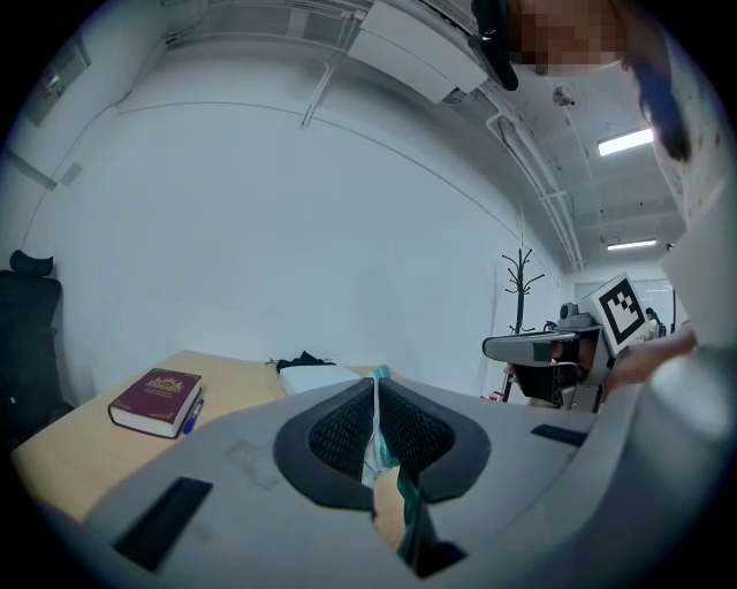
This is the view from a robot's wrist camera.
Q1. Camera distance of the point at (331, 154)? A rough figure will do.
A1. Approximately 80 cm

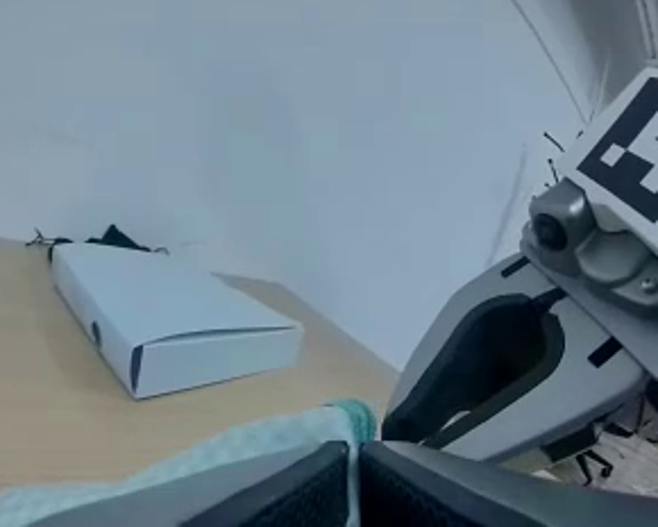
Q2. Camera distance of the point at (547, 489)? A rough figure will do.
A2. Approximately 6 cm

